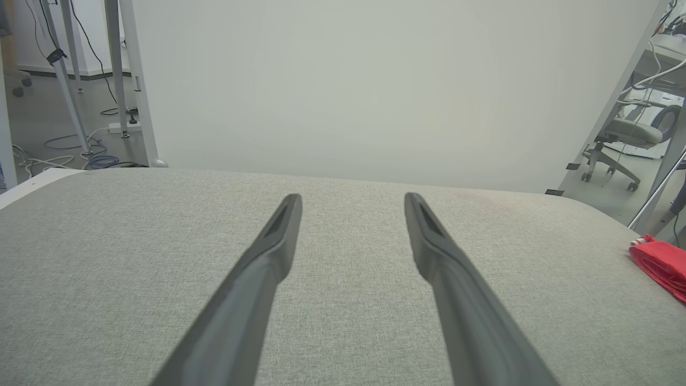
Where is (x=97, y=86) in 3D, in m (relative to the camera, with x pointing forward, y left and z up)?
(2.262, 2.210, 0.871)

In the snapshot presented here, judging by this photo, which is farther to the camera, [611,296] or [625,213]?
[625,213]

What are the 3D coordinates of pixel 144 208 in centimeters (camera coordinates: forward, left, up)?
(33.3, 25.7, -3.3)

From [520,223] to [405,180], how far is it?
36.2 centimetres

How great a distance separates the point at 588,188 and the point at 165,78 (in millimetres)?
2511

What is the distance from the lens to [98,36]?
228.9cm

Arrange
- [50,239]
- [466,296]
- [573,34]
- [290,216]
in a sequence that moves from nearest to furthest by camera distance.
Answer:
1. [466,296]
2. [290,216]
3. [50,239]
4. [573,34]

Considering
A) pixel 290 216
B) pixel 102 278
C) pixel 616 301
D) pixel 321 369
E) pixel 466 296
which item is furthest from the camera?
pixel 616 301

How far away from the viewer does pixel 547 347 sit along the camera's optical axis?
0.236 metres

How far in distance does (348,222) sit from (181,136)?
565 mm

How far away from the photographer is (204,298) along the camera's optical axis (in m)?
0.234

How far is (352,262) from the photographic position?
0.294 m

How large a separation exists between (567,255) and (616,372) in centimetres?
17.4

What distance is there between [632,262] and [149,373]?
62.6 centimetres

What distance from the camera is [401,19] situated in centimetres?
56.7

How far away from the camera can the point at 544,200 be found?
0.563 meters

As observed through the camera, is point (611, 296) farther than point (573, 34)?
No

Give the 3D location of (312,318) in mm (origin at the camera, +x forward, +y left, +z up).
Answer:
(232, 27, -121)

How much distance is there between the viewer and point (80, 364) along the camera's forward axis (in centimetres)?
17.4

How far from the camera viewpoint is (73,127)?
1.445 m

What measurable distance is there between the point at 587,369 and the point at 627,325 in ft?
0.354

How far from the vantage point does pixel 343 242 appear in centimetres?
32.1

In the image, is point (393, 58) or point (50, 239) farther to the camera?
point (393, 58)
